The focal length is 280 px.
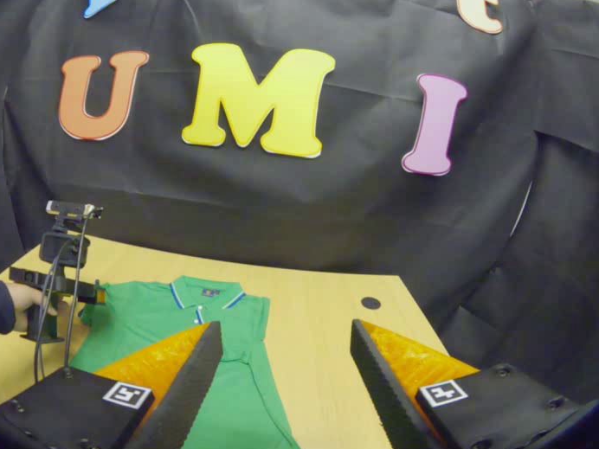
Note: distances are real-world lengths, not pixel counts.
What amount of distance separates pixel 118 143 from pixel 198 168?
0.258 meters

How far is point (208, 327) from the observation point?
141mm

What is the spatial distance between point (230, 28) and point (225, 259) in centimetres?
73.5

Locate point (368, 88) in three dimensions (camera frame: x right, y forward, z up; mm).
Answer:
(180, 612, 384)

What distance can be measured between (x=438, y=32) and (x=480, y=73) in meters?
0.189

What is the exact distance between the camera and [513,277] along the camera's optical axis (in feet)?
2.401

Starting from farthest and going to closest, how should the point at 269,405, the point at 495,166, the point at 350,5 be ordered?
1. the point at 495,166
2. the point at 350,5
3. the point at 269,405

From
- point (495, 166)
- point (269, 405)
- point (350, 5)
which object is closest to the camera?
point (269, 405)

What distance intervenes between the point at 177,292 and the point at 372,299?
1.609ft

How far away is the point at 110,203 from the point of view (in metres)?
0.675

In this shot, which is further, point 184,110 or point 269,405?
point 184,110

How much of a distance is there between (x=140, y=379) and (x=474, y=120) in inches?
35.29

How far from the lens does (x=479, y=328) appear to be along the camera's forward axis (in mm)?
820

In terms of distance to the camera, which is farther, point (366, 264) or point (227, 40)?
point (366, 264)

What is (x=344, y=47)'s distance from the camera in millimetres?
571

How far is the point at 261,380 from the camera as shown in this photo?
404 millimetres

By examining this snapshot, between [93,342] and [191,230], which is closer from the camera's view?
[93,342]

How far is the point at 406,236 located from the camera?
77.6 cm

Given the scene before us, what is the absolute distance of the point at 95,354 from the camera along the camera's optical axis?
0.341 m

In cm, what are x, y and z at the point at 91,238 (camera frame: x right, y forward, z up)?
(-65.7, 70.6, -6.3)

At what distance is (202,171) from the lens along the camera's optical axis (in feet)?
2.192

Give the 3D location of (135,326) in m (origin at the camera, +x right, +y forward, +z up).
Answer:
(-0.316, 0.445, -0.235)

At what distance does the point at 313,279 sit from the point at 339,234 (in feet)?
0.530
